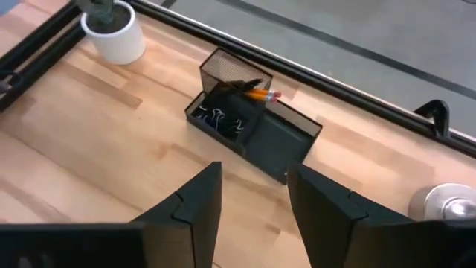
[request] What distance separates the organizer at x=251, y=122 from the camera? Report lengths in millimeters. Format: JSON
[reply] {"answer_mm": 412}
